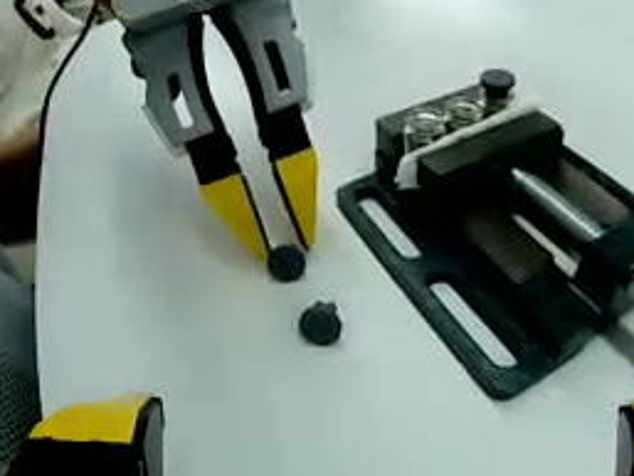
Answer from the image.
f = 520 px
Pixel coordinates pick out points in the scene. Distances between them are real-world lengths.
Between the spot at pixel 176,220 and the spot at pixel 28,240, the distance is 90.1 cm.
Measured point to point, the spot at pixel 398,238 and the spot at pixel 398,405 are 9.5 cm apart.
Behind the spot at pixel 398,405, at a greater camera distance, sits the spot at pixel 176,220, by 10.4 cm.
